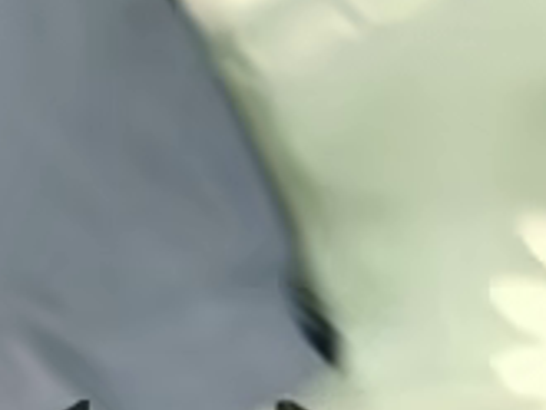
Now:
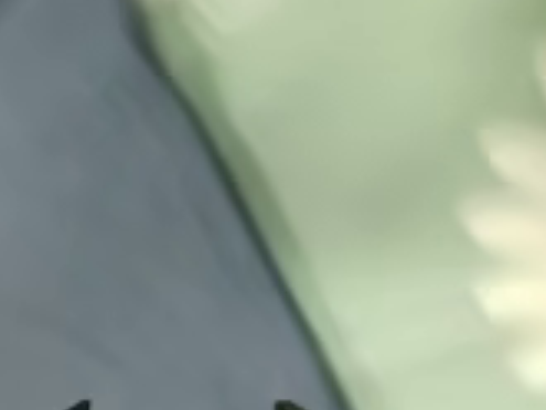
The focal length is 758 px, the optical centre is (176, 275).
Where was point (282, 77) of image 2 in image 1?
[316, 133]
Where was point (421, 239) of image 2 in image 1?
[440, 302]
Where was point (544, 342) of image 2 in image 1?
out of view
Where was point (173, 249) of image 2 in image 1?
[185, 281]
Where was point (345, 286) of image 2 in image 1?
[359, 336]
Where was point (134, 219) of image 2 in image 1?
[146, 248]
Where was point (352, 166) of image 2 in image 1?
[378, 226]
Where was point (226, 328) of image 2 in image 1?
[232, 362]
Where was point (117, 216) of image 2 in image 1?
[128, 243]
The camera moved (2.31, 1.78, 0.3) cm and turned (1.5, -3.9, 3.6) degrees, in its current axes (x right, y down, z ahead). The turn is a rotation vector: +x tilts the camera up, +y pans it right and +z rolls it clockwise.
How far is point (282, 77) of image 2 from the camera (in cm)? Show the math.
In image 1: (316, 133)
Lens distortion: small
Corrected for the turn = (316, 133) rotated by (-1.5, 3.9, -3.6) degrees = (361, 141)
Parallax in x = 361 - 282 = 79 px
Pixels from centre = 361 - 176 = 185 px
Depth = (focal length * move right - pixels from centre * move ahead) / parallax = (758 * 2.31 - 185 * 0.3) / 79 = (1750.98 - 55.5) / 79 = 1695.48 / 79 = 21.5 cm
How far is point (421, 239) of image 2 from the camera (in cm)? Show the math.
In image 1: (440, 302)
Lens distortion: small
Corrected for the turn = (440, 302) rotated by (-1.5, 3.9, -3.6) degrees = (501, 304)
Parallax in x = 501 - 421 = 80 px
Pixels from centre = 501 - 176 = 325 px
Depth = (focal length * move right - pixels from centre * move ahead) / parallax = (758 * 2.31 - 325 * 0.3) / 80 = (1750.98 - 97.5) / 80 = 1653.48 / 80 = 20.7 cm
